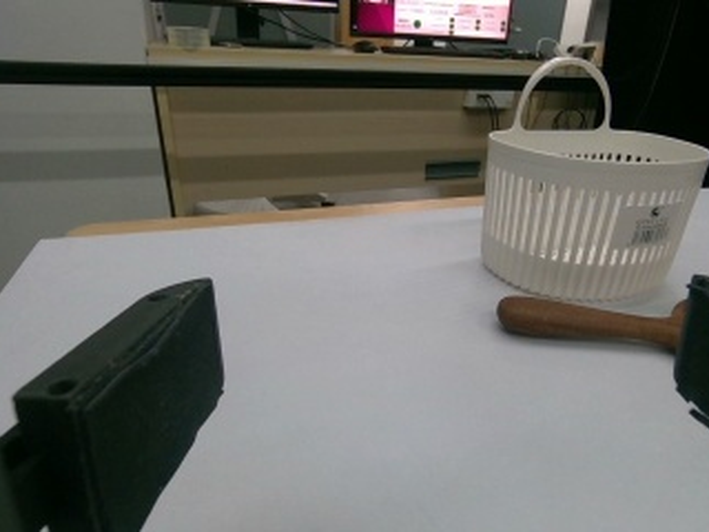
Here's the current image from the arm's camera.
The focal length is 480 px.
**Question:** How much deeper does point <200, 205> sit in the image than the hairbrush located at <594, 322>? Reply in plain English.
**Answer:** Just about 118.8 cm.

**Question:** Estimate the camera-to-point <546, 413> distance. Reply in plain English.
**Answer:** Close to 22.6 cm.

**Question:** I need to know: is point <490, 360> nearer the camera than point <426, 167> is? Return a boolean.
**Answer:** true

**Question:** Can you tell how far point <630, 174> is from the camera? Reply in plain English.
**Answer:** 27.8 cm or so.

